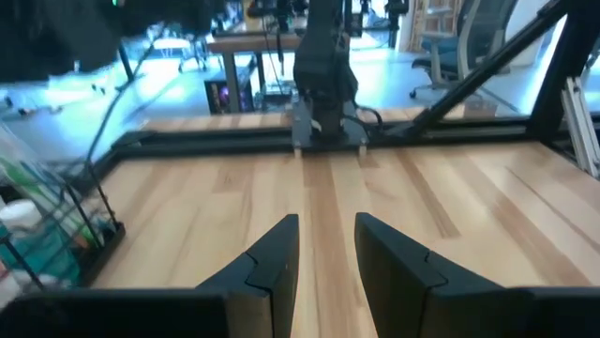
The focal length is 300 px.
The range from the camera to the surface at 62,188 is 283 millimetres.
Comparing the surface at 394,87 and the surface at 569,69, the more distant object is the surface at 394,87.
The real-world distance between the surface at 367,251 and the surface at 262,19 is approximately 1913 millimetres.
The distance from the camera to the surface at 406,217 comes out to 368 millimetres.
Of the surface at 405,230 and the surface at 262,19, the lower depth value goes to the surface at 405,230.
